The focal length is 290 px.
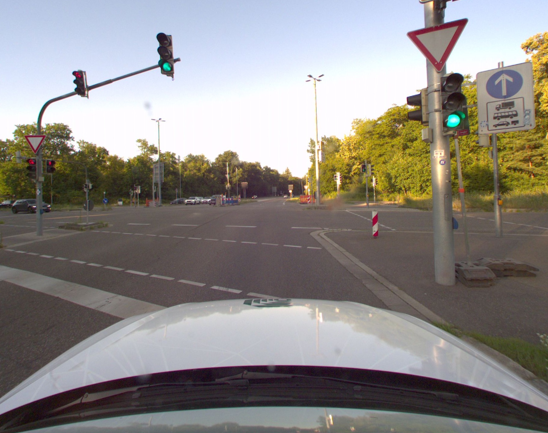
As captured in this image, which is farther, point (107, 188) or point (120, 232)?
point (107, 188)

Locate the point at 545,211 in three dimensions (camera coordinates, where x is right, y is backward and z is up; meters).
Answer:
(12.95, -14.50, 0.29)

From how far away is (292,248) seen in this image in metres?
7.74

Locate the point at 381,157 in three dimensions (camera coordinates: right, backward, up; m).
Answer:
(17.82, -48.48, 9.80)

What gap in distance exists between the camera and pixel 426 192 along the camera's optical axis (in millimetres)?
39211

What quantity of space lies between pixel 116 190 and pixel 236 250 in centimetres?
6537

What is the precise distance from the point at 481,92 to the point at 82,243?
426 inches

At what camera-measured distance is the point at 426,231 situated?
395 inches

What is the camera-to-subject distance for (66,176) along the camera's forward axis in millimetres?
62867

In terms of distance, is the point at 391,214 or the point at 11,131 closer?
the point at 391,214

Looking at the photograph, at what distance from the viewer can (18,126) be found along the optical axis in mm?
59913

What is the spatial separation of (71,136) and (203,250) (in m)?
77.2

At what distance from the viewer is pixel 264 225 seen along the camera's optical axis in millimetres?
13032

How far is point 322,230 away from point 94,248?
7443 millimetres

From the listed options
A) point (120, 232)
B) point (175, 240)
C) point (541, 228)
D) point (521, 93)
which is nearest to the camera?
point (521, 93)

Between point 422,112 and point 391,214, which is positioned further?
point 391,214

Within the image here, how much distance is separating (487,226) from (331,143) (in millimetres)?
66443

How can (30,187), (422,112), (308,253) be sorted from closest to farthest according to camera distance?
1. (422,112)
2. (308,253)
3. (30,187)

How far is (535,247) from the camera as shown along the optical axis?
694 cm

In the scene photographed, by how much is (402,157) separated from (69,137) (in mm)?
71962

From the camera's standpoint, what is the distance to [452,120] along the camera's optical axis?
439cm

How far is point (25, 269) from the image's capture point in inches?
240

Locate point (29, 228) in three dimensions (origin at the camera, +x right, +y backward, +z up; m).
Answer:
(-12.59, -14.67, -0.61)
